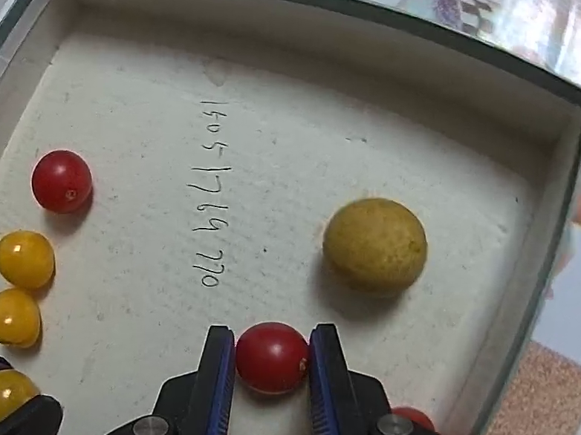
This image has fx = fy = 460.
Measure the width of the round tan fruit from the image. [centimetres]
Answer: ~2.7 cm
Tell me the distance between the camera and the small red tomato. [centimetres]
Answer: ~11.5 cm
